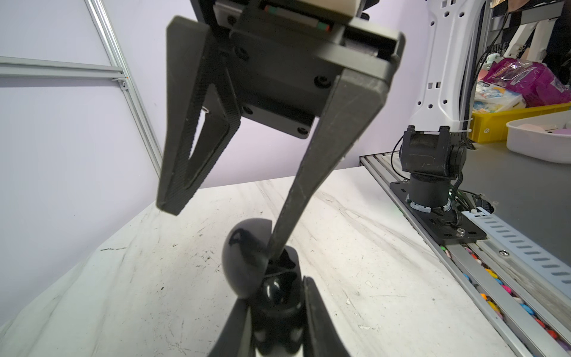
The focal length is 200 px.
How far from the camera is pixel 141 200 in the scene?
67.2 centimetres

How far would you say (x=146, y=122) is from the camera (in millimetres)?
701

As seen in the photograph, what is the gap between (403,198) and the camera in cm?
44.1

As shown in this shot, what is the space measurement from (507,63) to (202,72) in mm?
922

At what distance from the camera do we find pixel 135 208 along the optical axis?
2.116 ft

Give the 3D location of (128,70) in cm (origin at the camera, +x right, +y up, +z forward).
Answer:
(-48.9, 31.7, 64.1)

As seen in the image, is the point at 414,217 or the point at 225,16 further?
the point at 414,217

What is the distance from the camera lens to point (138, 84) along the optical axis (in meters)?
0.664

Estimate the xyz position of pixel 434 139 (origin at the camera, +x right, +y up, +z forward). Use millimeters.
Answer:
(255, 57, 333)

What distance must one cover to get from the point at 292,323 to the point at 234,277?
0.088 ft

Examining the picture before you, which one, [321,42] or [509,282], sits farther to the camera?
[509,282]

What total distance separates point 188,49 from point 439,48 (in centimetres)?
37.5

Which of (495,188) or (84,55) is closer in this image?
(495,188)

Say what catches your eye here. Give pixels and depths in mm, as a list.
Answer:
- black charging case (244, 262): 81 mm

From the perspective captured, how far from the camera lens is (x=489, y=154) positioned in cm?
54.8

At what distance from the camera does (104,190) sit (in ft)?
1.824

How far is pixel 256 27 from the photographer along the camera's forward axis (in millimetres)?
84

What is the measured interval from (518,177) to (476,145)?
0.706ft
